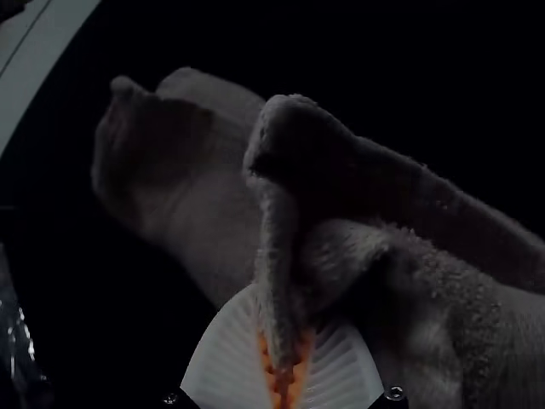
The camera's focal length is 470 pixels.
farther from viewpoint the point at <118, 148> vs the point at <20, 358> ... The point at <20, 358>.
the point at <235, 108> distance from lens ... 23.5 centimeters.
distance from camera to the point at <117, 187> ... 24.7 centimeters.
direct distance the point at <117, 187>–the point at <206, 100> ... 6.9 centimeters.
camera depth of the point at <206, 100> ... 24.0 centimeters.
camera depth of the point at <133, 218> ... 24.5 centimeters.
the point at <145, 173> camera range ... 24.4 centimeters.
